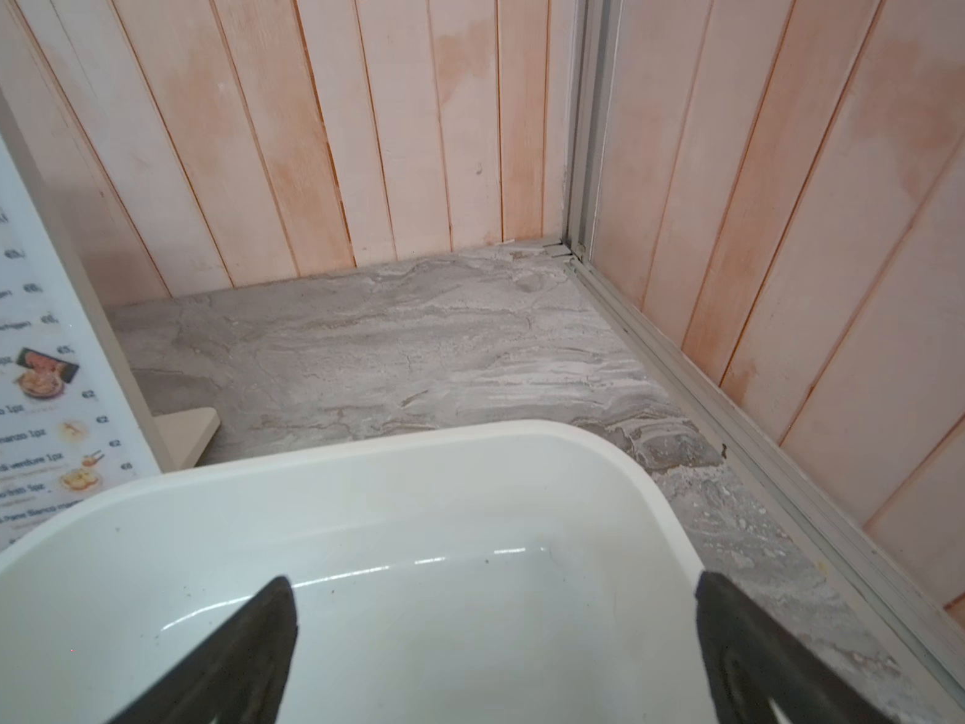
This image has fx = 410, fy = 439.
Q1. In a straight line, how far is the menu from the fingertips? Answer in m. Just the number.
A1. 0.225

